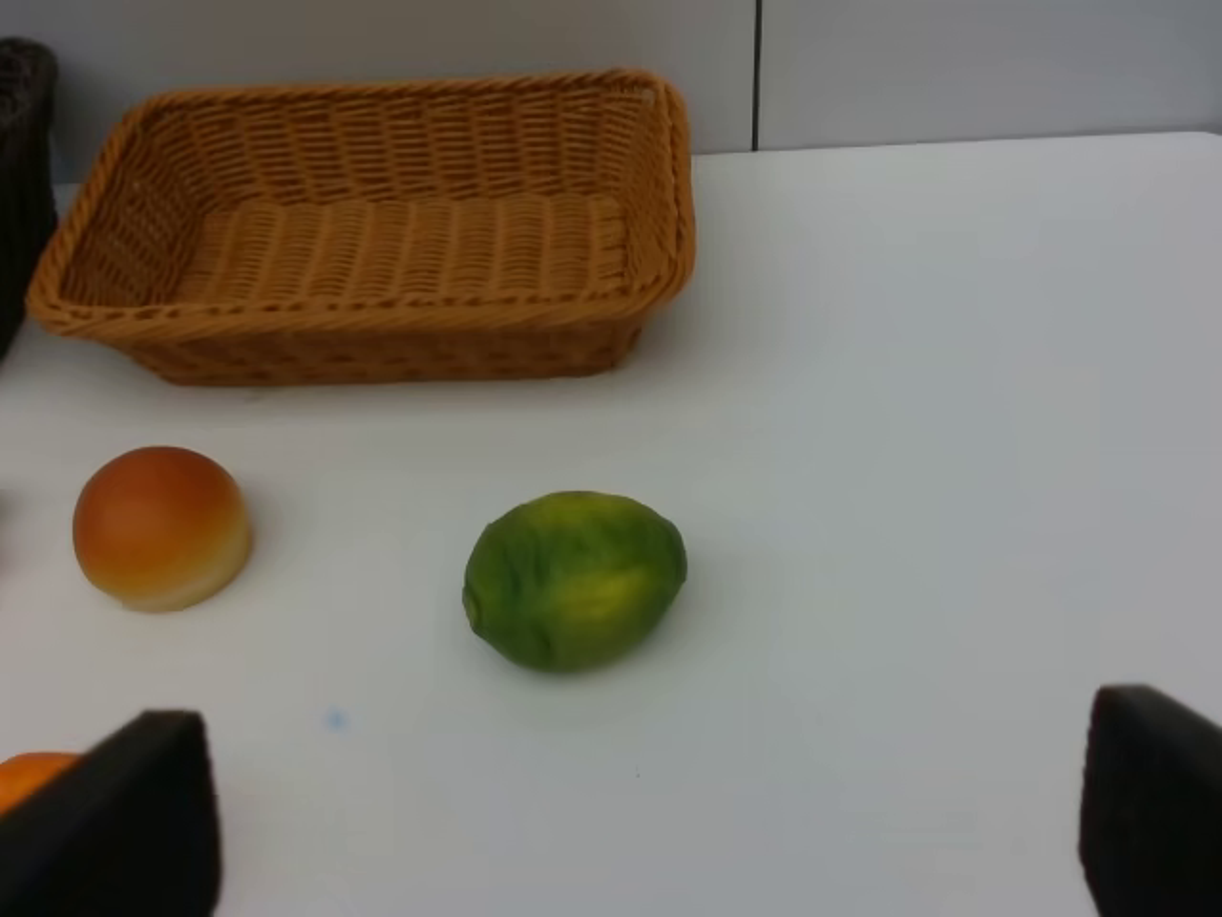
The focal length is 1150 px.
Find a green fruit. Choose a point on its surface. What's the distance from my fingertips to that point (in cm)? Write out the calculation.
Where the fingertips would meet: at (652, 762), depth ≈ 12.0 cm
Green fruit: at (571, 581), depth ≈ 39.8 cm
Forward = object depth - fingertip depth = 39.8 - 12.0 = 27.8 cm
Right of the fingertips ≈ -1.7 cm
Down from the fingertips ≈ 0.9 cm
Straight-line distance = √(forward² + right² + down²) = √(27.8² + (-1.7)² + 0.9²) = 27.9 cm
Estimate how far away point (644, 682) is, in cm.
43.2
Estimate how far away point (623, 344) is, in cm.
52.5
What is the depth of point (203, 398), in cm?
55.6
